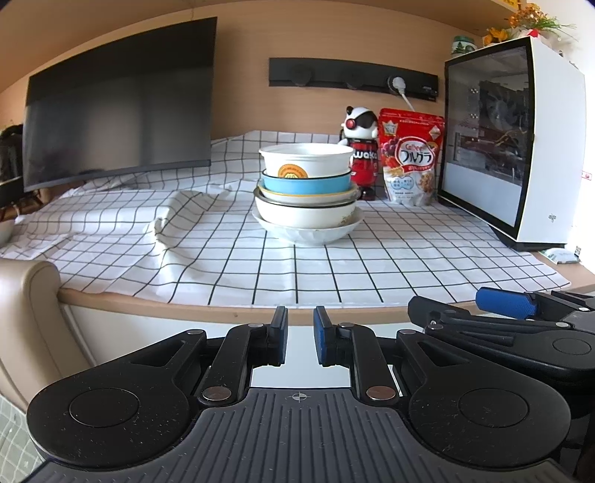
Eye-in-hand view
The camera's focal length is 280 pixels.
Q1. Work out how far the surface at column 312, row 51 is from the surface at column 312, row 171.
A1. About 52.2 cm

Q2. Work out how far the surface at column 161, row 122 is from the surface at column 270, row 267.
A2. About 52.3 cm

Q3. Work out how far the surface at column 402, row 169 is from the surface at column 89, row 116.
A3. About 89.5 cm

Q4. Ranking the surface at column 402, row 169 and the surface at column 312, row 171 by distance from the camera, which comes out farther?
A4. The surface at column 402, row 169

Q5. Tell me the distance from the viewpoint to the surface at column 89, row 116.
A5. About 57.7 cm

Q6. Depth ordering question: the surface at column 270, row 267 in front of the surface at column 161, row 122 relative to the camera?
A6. Yes

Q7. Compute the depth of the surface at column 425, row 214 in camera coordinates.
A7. About 61.2 cm

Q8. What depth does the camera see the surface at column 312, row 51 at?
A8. About 64.5 cm

